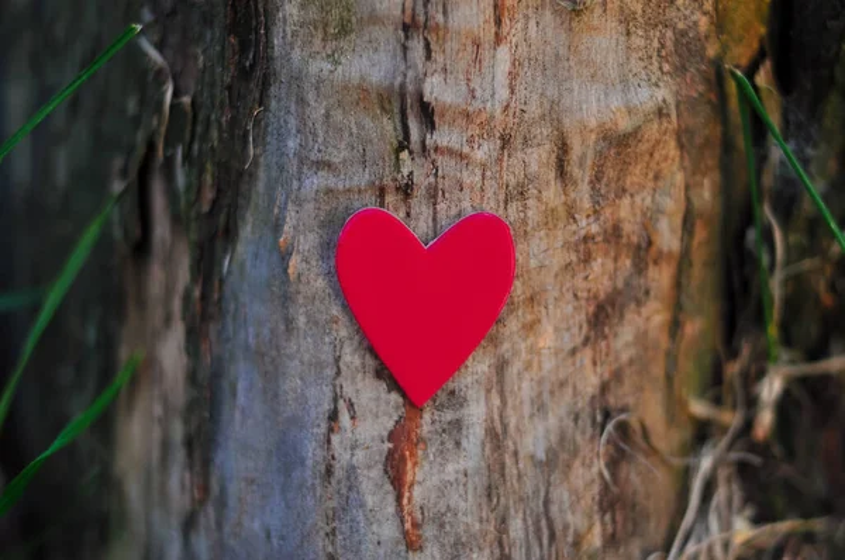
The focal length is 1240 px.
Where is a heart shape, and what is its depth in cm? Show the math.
Pixel: (424, 291)
Opposite edges: (392, 214), (445, 382)
Apparent span = √((445 − 392)² + (382 − 214)²) = 176 px
True span ≈ 4.2 cm
Distance = focal length × true span / apparent span = 1240 × 4.2 / 176 = 29.6 cm
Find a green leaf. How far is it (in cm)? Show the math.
Pixel: (759, 230)
Opposite edges: (737, 86), (773, 362)
Apparent span = √((773 − 737)² + (362 − 86)²) = 278 px
True span ≈ 7.5 cm
Distance = focal length × true span / apparent span = 1240 × 7.5 / 278 = 33.5 cm
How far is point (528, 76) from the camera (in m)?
0.294
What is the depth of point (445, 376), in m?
0.300
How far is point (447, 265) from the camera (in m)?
0.298
